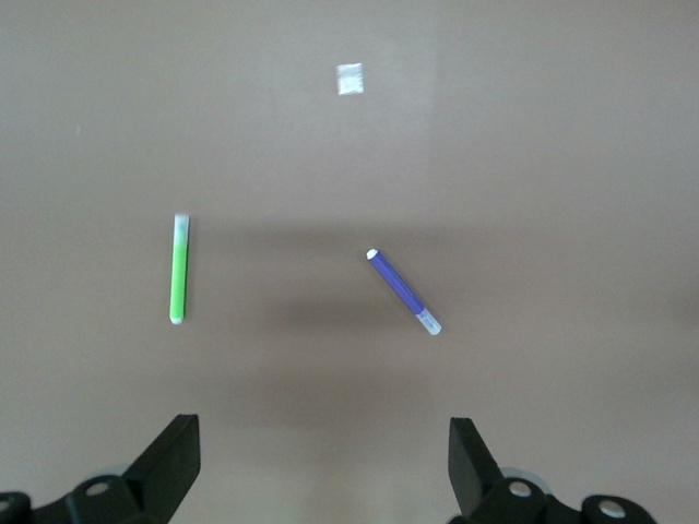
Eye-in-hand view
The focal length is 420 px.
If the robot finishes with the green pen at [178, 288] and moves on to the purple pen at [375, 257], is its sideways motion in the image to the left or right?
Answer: right
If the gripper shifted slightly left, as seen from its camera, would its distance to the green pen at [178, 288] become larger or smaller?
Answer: smaller
